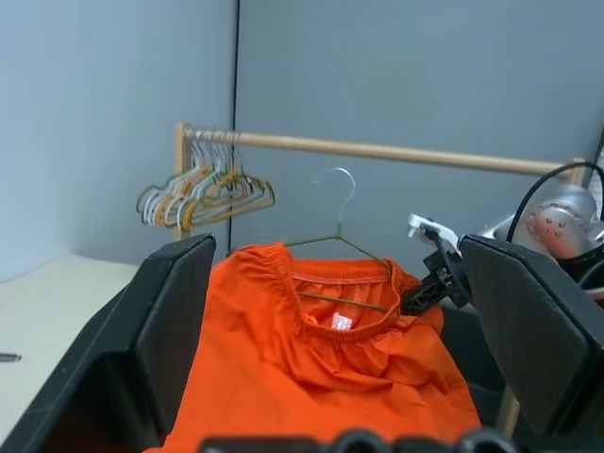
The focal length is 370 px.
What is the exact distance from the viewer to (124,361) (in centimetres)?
6.0

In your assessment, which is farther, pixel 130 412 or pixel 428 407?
pixel 428 407

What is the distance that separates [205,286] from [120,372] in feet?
0.121

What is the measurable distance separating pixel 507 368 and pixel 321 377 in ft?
1.242

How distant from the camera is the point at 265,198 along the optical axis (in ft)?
2.948

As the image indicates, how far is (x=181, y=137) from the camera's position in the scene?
2.425ft

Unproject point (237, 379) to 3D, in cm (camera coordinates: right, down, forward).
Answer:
(-7.0, 17.0, 41.3)

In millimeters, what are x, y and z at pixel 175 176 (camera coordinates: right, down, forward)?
(-243, -100, 725)

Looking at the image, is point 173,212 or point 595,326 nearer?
point 595,326

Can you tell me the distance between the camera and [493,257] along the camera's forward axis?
88 mm

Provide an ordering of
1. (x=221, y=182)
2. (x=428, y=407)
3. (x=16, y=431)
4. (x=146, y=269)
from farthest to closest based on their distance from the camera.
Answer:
(x=221, y=182), (x=428, y=407), (x=146, y=269), (x=16, y=431)

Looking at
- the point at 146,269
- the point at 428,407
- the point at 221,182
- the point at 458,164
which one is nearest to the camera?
the point at 146,269

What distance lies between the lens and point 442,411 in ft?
1.384

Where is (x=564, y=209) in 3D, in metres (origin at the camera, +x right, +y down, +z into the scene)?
(0.258, -0.018, 0.355)

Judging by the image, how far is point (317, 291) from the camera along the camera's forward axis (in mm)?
488

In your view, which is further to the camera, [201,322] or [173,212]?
[173,212]

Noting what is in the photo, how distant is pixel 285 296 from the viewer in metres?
0.476

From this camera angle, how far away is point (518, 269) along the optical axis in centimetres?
7.8

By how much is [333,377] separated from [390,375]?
68 millimetres

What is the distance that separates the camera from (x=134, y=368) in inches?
2.42

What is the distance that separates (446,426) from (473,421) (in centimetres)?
3.8

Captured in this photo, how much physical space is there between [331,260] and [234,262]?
0.129 metres

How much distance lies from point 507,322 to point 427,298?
14.87 inches
